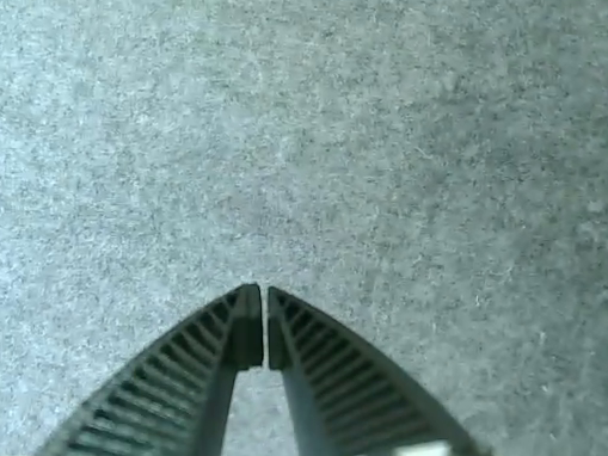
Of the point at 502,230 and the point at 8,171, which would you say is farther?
the point at 8,171

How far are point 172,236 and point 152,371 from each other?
203 millimetres

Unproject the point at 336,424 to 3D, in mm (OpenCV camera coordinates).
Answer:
(5, 31, 88)

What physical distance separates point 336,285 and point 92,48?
0.192m

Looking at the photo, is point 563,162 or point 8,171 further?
point 8,171

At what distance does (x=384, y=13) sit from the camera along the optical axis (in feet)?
0.940

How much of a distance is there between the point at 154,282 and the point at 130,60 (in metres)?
0.126

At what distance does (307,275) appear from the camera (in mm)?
289

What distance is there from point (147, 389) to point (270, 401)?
0.205 meters

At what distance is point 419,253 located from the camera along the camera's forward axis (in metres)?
0.283

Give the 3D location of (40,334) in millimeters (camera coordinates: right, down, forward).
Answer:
(-148, 60, 303)

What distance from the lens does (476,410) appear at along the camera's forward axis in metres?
0.280

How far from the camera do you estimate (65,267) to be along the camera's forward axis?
302 millimetres

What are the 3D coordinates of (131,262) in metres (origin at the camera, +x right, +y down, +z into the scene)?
(-0.096, 0.019, 0.299)

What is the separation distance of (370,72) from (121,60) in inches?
5.52

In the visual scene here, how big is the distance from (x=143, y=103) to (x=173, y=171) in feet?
0.139

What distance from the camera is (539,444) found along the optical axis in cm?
27.7

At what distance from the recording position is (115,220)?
0.983ft

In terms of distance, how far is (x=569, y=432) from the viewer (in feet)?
0.904

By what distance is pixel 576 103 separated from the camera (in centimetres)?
27.7
